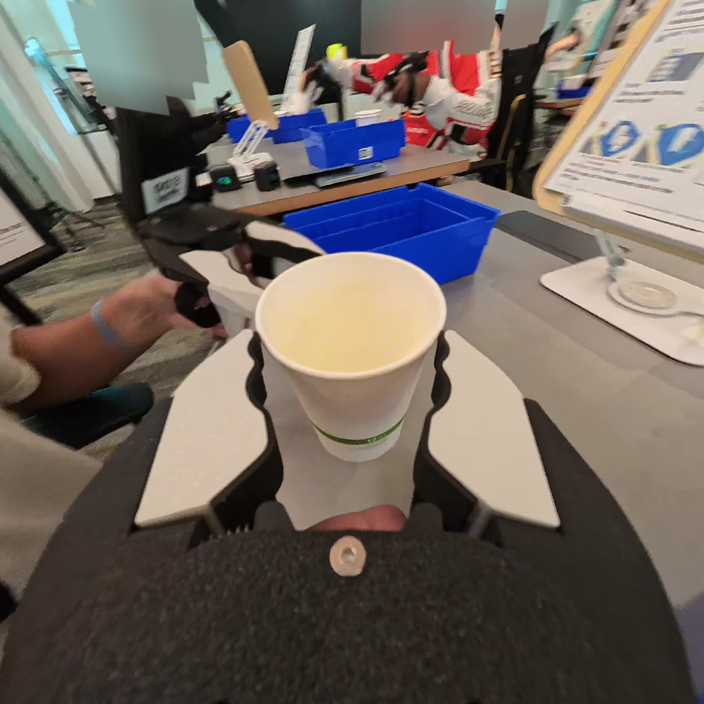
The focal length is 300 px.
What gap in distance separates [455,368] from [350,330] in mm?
86

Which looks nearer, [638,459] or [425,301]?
[425,301]

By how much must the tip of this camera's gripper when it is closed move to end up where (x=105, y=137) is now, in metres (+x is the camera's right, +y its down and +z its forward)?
(-3.104, -2.693, 3.575)

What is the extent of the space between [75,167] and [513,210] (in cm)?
549.7

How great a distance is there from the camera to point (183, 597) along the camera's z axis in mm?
44

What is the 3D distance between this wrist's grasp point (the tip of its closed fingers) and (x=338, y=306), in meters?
0.04

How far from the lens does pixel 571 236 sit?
57.6 centimetres

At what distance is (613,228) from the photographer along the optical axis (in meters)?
0.34

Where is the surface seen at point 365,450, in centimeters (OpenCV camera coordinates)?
(0.8, 5.9, 17.6)

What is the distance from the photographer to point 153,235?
0.739 feet

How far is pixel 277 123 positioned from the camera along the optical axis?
106.6 centimetres

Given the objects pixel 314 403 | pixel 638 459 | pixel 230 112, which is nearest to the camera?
pixel 314 403

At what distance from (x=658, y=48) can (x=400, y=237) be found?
0.39 metres

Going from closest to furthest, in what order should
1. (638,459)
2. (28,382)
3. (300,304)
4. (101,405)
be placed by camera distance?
1. (300,304)
2. (638,459)
3. (28,382)
4. (101,405)

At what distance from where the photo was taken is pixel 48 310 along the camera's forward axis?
6.836 ft

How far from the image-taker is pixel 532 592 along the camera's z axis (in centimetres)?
4.5

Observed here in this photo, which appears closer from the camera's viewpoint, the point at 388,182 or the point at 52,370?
the point at 52,370

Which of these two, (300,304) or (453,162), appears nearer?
(300,304)

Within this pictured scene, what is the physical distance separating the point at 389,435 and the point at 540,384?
24.6 cm

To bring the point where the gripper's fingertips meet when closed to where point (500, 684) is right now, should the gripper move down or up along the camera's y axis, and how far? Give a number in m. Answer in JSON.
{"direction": "down", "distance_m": 0.052}

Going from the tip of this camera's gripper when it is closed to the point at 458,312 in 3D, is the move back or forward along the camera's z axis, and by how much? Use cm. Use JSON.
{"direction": "forward", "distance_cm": 29.5}

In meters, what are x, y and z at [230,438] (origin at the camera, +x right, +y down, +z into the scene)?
(-0.031, 0.022, 0.075)

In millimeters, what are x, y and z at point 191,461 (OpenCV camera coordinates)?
(-37, 26, 69)

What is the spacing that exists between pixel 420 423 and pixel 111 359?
36.8 cm

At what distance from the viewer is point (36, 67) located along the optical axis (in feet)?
10.90

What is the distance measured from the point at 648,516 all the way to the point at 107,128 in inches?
97.13

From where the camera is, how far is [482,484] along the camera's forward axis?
6.5 cm
